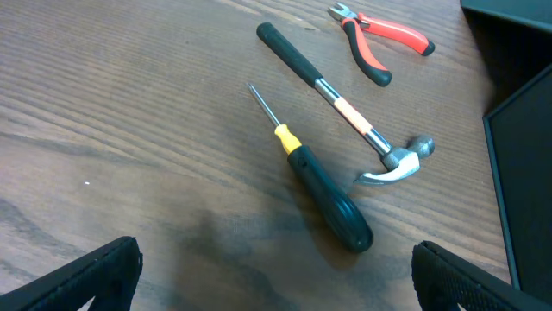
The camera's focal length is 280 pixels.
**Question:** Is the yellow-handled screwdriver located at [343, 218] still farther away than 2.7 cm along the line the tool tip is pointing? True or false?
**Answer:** True

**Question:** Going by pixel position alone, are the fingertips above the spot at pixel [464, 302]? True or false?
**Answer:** True

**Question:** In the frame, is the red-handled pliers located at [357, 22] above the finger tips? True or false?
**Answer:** True

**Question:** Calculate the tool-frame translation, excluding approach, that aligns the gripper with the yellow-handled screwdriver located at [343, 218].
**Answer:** Right by 4.0 cm and down by 3.6 cm

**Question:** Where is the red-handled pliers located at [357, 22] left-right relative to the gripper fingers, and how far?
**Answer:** Right by 7.8 cm

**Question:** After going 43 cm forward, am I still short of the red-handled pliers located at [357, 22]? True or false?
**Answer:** False

